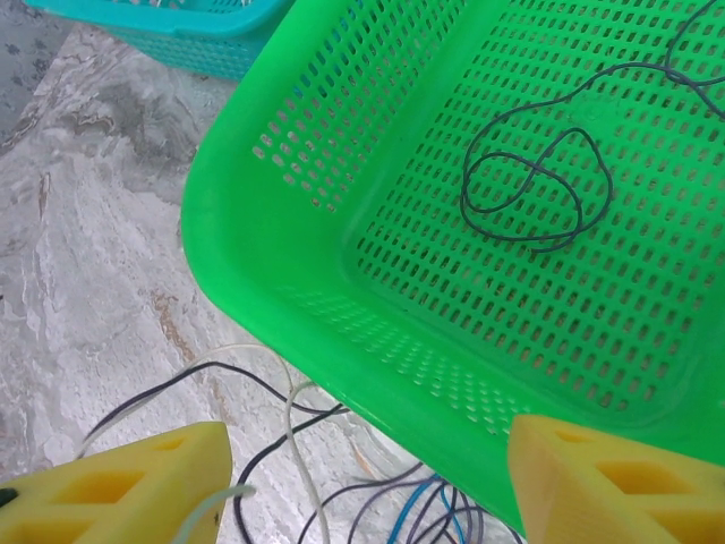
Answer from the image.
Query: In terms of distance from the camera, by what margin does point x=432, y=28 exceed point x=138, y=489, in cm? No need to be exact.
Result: About 20 cm
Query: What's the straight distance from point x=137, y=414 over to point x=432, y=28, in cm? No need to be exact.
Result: About 31 cm
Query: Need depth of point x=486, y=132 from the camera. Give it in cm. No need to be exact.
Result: About 26 cm
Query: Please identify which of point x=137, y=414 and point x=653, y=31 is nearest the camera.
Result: Point x=653, y=31
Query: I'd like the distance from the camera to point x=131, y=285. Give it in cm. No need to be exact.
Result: About 33 cm
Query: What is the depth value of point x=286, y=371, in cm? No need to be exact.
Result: About 26 cm
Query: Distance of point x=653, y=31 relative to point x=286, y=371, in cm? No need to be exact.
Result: About 28 cm
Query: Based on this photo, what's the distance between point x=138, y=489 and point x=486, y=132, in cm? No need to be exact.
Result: About 25 cm
